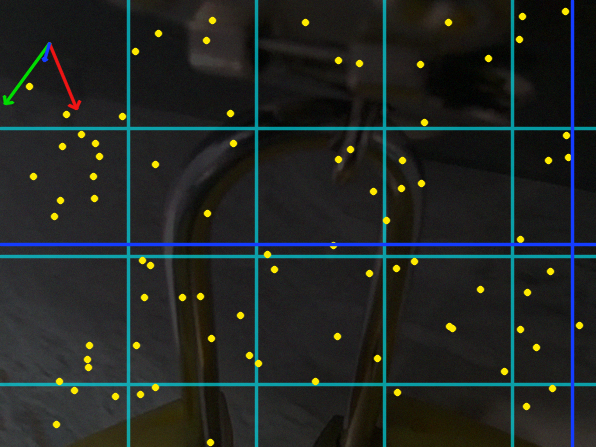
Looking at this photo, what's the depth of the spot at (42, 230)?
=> About 13.5 cm
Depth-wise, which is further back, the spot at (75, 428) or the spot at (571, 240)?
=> The spot at (75, 428)
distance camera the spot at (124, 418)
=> About 12.2 cm
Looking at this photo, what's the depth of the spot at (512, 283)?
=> About 9.4 cm
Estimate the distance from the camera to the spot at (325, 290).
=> About 10.7 cm
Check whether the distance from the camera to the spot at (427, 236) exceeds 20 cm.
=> Nope
